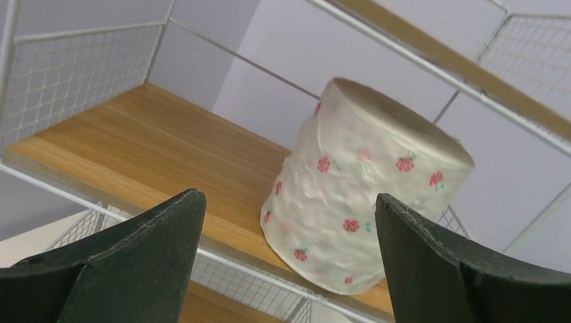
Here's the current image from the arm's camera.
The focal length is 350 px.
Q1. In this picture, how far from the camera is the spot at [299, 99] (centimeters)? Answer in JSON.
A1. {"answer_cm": 59.8}

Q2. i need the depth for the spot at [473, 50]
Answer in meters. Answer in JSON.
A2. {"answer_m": 0.477}

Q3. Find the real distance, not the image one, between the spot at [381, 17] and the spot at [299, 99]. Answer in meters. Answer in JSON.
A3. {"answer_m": 0.444}

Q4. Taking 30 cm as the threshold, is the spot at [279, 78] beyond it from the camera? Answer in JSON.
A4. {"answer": true}

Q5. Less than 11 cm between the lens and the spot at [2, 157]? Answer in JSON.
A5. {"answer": false}

